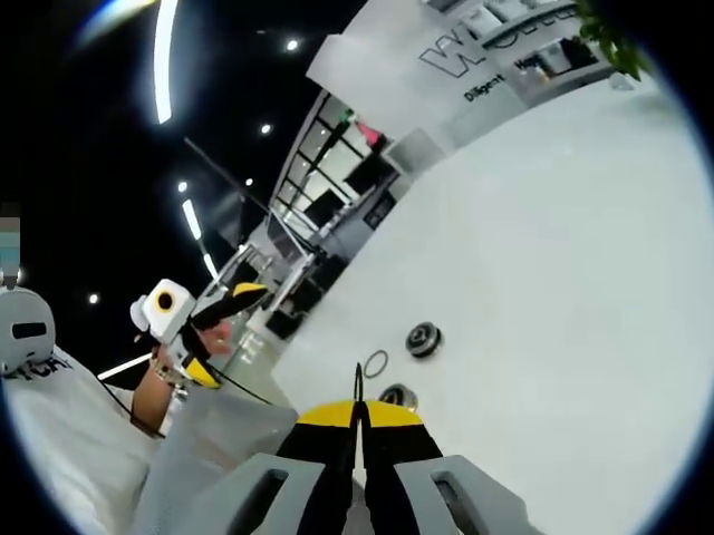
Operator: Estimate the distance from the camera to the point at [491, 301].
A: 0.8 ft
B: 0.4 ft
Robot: A
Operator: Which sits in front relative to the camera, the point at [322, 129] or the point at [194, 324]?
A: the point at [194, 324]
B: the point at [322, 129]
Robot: A
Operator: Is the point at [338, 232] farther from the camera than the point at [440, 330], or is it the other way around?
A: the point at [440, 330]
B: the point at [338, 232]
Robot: B
